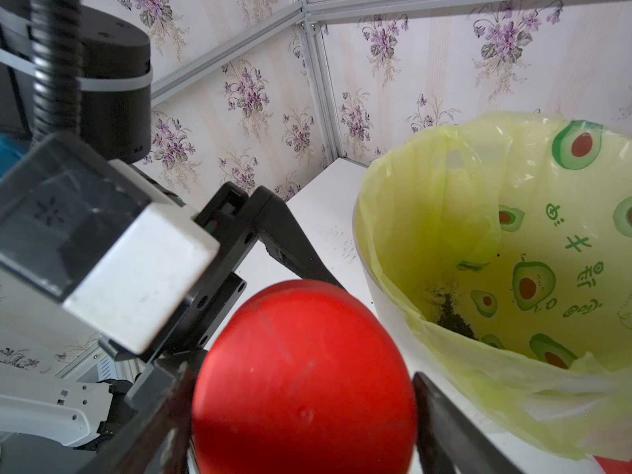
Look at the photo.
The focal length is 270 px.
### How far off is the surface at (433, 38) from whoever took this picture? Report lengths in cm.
Estimated at 51.4 cm.

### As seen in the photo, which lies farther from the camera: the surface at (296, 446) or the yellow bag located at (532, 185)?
Farther: the yellow bag located at (532, 185)

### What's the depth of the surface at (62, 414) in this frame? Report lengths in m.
It's about 0.323 m away.

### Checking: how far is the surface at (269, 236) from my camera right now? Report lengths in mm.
The camera is 161 mm from the surface at (269, 236).

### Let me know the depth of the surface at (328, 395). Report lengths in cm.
I'd say 7.6 cm.

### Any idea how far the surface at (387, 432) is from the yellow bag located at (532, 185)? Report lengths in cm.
approx 34.6 cm

